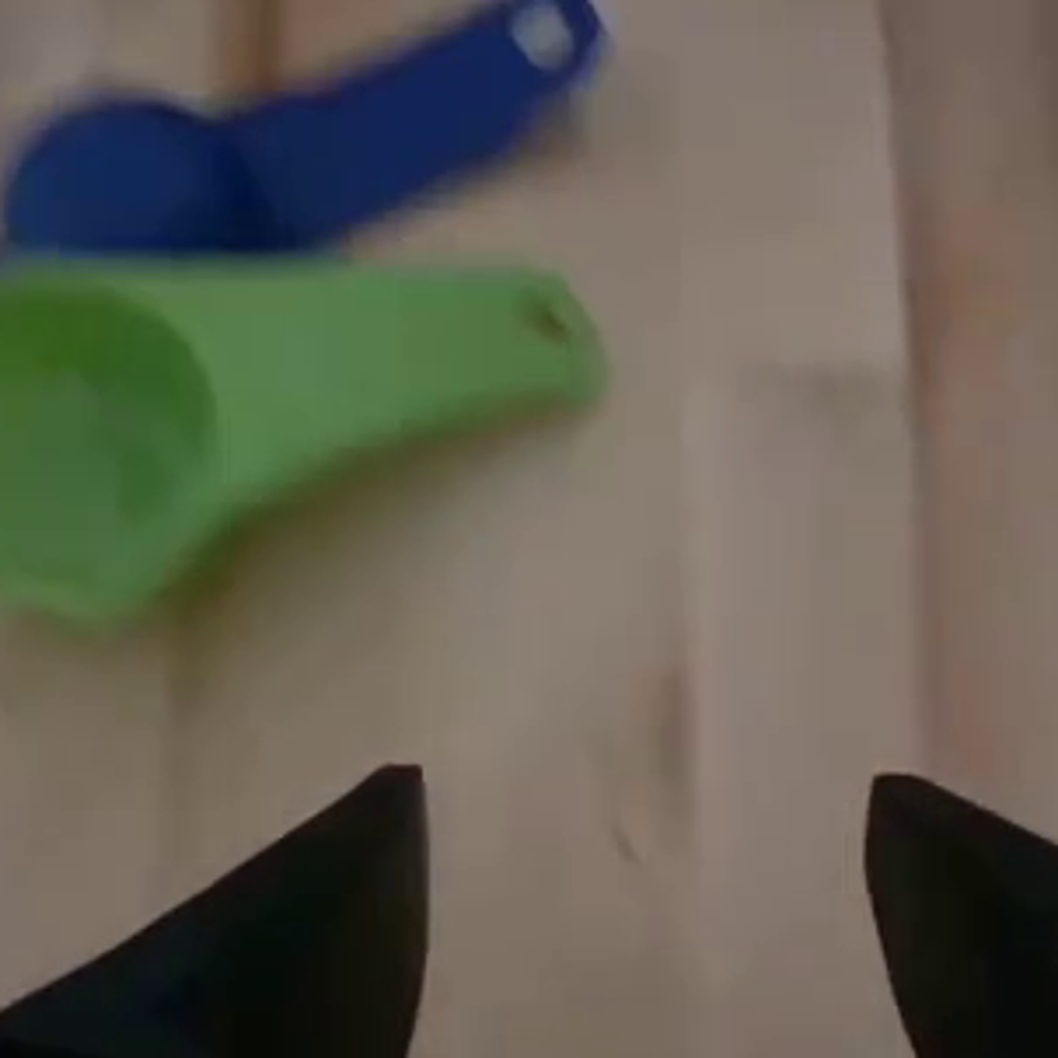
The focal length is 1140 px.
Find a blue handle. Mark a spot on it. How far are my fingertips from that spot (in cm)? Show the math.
Where the fingertips would meet: at (675, 838), depth ≈ 11.0 cm
Blue handle: at (148, 176), depth ≈ 20.5 cm
Forward = object depth - fingertip depth = 20.5 - 11.0 = 9.5 cm
Right of the fingertips ≈ -8.7 cm
Down from the fingertips ≈ -10.4 cm
Distance = sqrt(forward^2 + right^2 + down^2) = sqrt(9.5^2 + (-8.7)^2 + (-10.4)^2) = 16.6 cm
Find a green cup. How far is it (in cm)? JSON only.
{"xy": [99, 406], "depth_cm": 18.5}
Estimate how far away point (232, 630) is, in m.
0.198
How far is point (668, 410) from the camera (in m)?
0.214
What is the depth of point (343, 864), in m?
0.081
